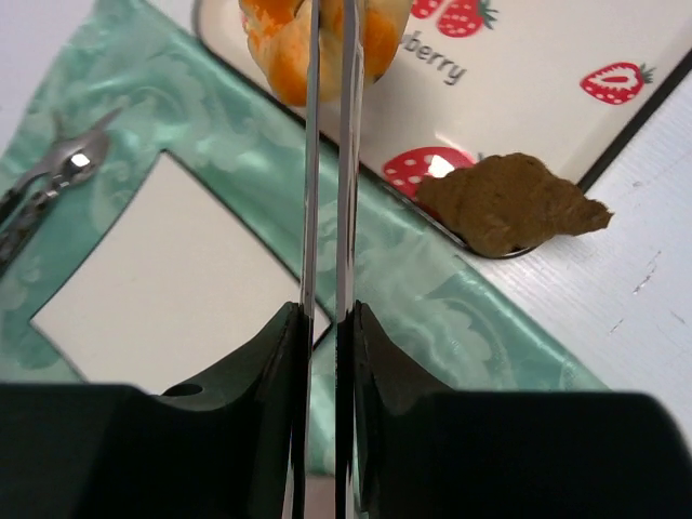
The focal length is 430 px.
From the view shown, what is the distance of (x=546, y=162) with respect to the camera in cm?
30.5

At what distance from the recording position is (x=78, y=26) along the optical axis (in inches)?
16.07

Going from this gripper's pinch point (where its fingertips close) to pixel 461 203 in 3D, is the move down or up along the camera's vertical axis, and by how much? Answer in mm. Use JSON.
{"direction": "up", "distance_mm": 57}

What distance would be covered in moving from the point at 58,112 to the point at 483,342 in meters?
0.448

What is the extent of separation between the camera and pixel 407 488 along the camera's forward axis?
2.26 inches

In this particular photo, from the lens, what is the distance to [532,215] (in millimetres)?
251

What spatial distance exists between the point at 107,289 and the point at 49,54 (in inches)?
9.69

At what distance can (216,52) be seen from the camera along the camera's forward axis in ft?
1.189

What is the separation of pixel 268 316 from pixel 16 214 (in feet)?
0.968

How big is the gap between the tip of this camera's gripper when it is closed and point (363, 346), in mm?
54

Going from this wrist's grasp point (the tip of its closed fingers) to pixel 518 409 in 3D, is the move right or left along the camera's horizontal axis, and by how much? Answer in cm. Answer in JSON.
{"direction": "right", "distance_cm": 2.0}

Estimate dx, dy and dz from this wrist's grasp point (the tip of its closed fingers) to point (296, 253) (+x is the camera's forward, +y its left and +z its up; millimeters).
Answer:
(200, 34, 27)

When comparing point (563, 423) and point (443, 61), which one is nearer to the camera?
point (563, 423)

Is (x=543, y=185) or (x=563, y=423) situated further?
(x=543, y=185)

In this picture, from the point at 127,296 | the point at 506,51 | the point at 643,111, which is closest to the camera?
the point at 643,111

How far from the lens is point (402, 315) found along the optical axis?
0.327m

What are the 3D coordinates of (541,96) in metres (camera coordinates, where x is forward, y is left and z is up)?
(0.307, -0.143, 0.124)

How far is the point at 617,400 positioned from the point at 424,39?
354mm

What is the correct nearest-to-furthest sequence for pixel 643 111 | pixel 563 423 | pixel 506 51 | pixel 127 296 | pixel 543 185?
pixel 563 423
pixel 543 185
pixel 643 111
pixel 506 51
pixel 127 296

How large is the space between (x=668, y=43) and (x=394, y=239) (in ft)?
0.752

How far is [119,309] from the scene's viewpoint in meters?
0.385

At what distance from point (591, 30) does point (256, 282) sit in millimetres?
313

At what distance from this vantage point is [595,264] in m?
0.300

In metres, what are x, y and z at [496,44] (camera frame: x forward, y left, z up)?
(0.316, -0.113, 0.167)

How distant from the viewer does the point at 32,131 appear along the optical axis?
1.375 ft

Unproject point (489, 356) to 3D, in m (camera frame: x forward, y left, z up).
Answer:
(0.311, -0.105, -0.067)

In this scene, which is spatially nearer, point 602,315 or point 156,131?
point 602,315
